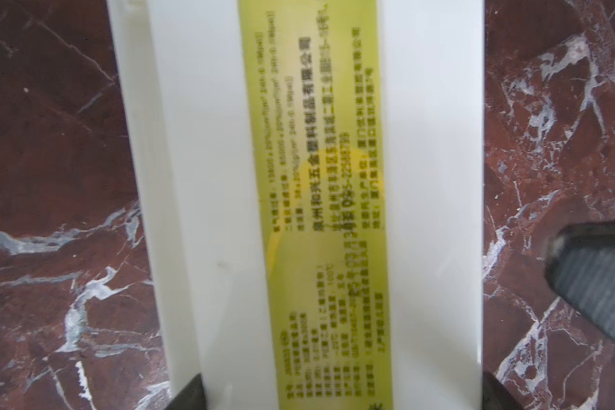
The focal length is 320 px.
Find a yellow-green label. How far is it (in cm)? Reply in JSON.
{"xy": [307, 8], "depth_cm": 6.8}
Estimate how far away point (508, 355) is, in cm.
25.5
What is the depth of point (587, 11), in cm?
24.0
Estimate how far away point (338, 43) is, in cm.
6.9
